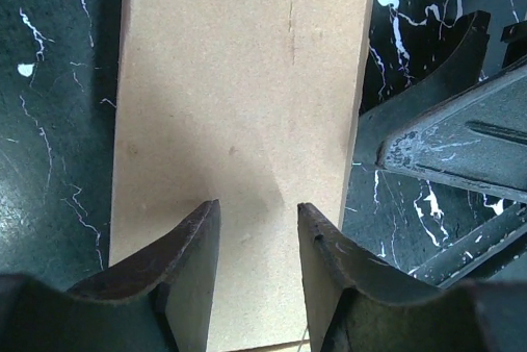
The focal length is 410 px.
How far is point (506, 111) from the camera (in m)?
0.153
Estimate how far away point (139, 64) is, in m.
0.133
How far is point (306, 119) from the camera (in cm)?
16.1
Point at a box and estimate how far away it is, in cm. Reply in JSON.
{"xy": [247, 2], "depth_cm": 14.3}
